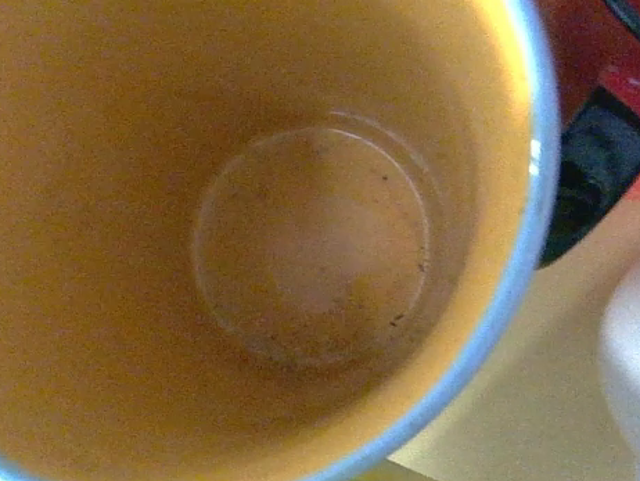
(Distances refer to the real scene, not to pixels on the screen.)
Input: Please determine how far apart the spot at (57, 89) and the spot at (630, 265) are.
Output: about 15.5 cm
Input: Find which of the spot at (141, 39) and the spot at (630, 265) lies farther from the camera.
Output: the spot at (630, 265)
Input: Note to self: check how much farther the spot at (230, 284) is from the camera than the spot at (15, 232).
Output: about 5.9 cm
